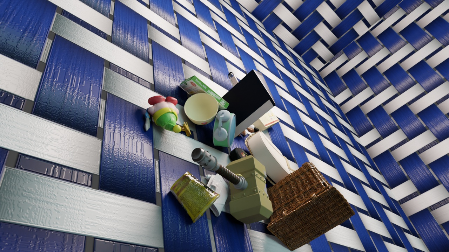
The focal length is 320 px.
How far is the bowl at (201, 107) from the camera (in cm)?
114.2
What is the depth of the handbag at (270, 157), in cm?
125.4
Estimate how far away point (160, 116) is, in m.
0.924
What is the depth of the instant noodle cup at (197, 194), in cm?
84.4
